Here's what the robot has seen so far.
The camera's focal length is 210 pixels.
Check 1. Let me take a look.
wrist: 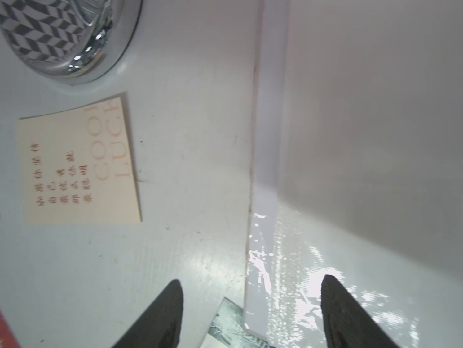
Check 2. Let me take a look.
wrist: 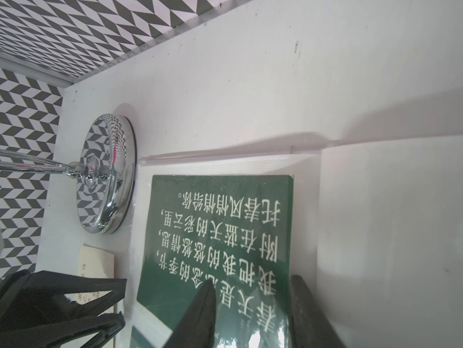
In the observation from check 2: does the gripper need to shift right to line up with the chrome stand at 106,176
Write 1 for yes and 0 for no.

0

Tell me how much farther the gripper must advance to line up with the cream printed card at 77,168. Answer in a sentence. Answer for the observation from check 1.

That'd be 12.4 centimetres.

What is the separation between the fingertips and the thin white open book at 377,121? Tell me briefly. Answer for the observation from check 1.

roughly 11.9 centimetres

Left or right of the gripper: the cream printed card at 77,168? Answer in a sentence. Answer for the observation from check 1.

That's left.

